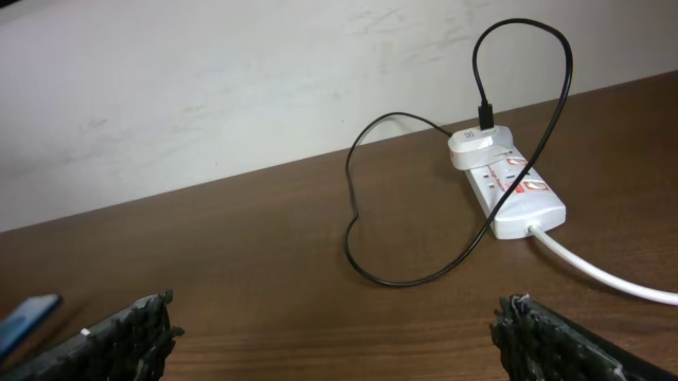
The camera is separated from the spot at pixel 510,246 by 31.4 centimeters.
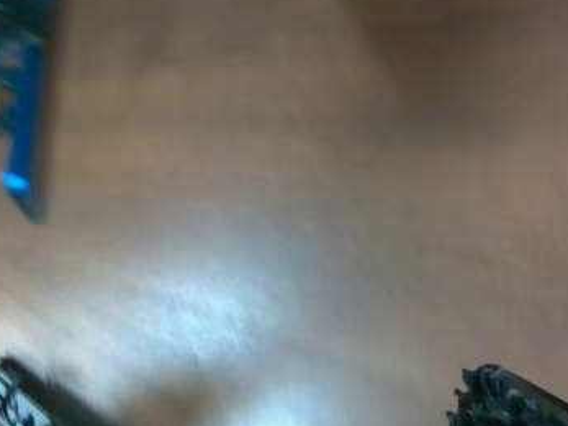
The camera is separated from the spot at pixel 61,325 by 51.1 centimeters.
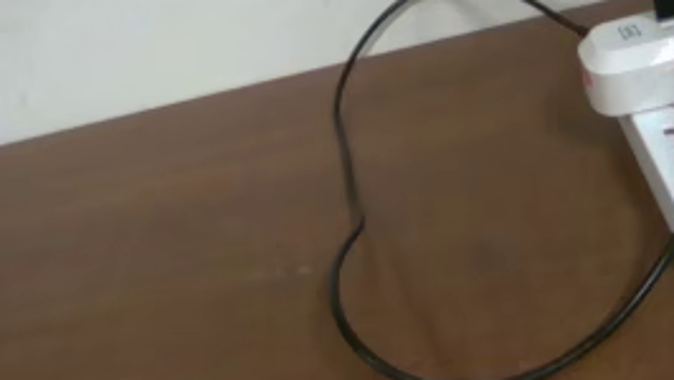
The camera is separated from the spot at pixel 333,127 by 53.2 centimeters.
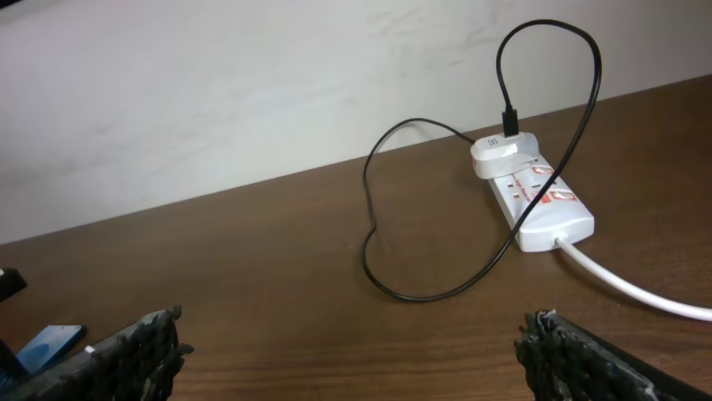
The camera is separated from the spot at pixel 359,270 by 37.3 centimeters.
